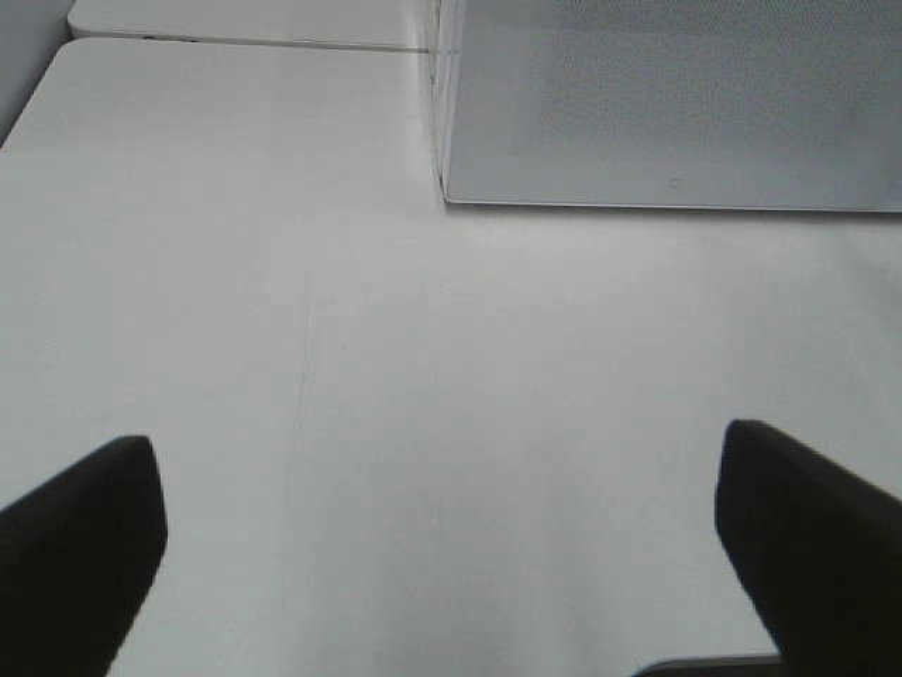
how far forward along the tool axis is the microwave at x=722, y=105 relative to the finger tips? Approximately 36.9 cm.
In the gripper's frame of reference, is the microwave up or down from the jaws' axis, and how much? A correction of 3.4 cm up.
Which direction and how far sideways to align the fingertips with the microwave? Probably 18.3 cm to the right.
